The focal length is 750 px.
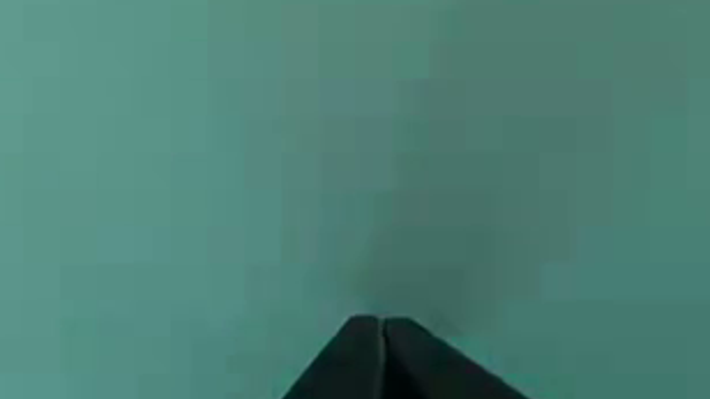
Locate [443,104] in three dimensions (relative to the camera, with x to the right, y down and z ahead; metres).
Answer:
(0.013, -0.014, 0.114)

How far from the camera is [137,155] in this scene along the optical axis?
11.7 cm

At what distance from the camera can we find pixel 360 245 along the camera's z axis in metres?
0.112

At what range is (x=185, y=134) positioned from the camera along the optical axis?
0.116 metres

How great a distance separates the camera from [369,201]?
0.113 metres

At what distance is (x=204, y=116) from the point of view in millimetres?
116

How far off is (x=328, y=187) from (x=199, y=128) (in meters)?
0.022

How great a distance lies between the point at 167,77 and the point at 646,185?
7.4cm

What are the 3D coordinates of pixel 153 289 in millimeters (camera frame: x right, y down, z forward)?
(-31, 14, 114)

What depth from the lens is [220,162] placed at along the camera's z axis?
11.5 centimetres

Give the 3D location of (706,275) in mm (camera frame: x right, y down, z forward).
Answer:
(49, 11, 108)

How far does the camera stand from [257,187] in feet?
0.375

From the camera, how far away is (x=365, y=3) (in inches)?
4.61

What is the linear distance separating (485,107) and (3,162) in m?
0.076

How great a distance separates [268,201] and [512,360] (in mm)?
43

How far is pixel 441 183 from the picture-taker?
0.369 ft
